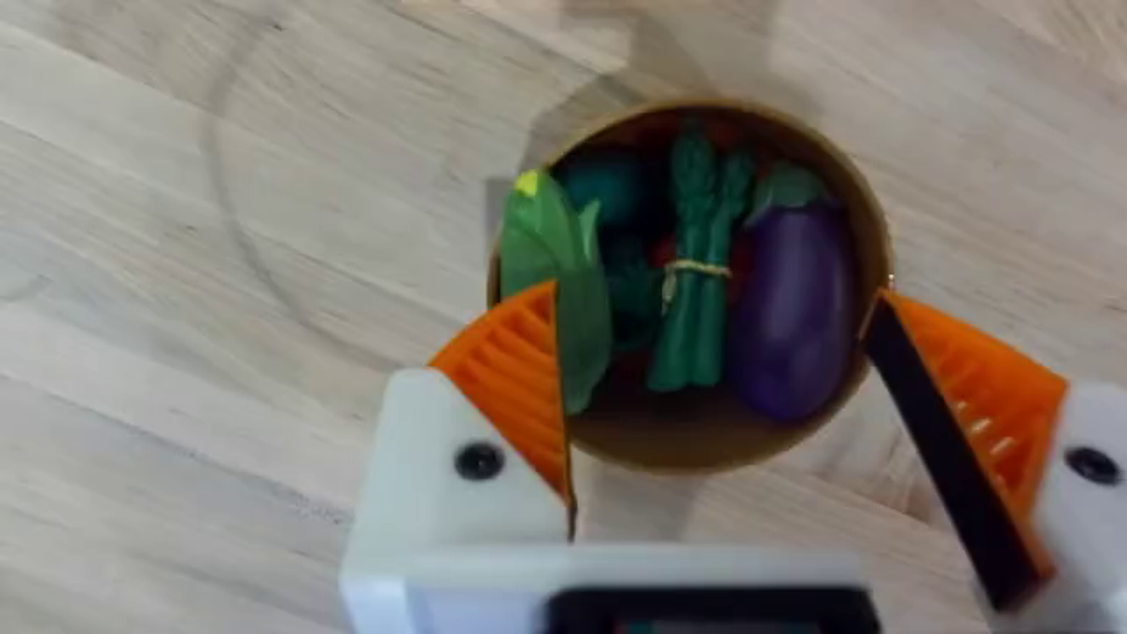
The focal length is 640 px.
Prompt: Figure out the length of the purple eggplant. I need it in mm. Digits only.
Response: 80

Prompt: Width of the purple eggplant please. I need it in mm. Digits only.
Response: 42

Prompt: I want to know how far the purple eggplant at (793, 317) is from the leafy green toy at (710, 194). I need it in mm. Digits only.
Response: 56

